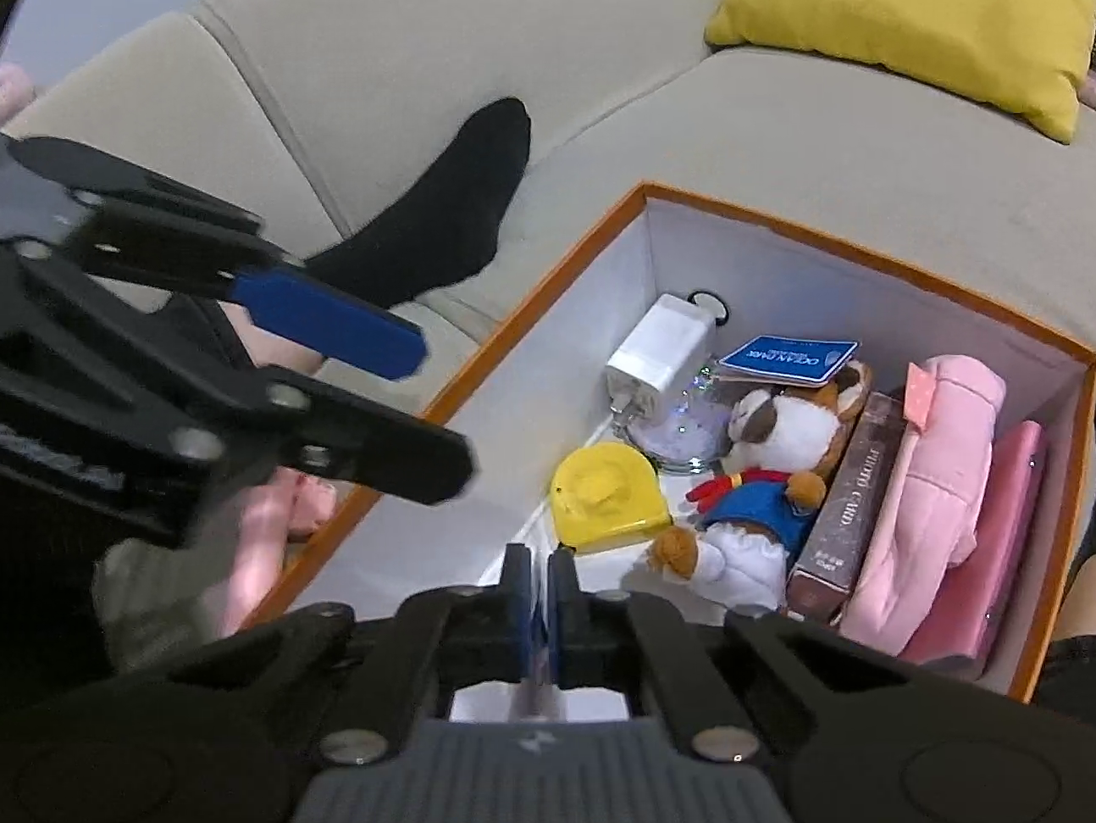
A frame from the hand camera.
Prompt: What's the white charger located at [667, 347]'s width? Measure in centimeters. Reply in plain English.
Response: The white charger located at [667, 347]: about 3.7 cm.

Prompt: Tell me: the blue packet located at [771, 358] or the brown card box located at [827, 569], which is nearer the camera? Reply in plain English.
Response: The brown card box, it seems.

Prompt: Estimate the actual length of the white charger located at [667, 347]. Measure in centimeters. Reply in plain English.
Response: That's around 6.7 cm.

